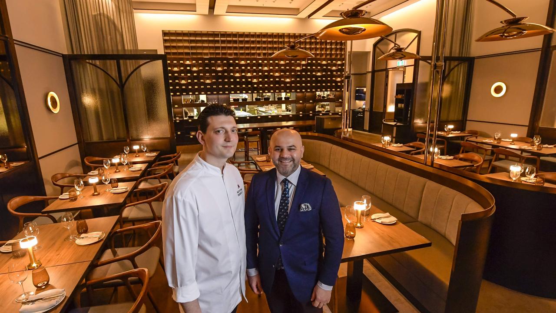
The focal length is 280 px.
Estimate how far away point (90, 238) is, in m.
2.248
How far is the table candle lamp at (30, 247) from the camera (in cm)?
188.5
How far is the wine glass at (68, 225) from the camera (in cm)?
241.8
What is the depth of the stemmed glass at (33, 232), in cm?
204.7
